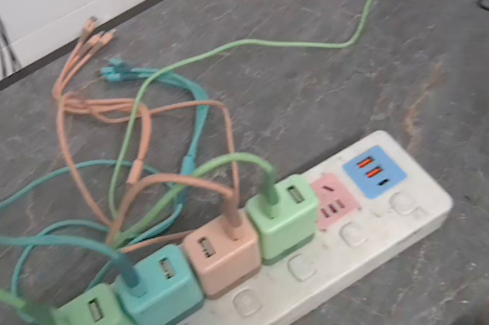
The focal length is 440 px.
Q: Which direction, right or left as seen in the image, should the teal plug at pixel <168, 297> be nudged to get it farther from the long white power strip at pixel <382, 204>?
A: left
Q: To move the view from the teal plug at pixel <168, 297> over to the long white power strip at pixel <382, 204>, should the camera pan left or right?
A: right
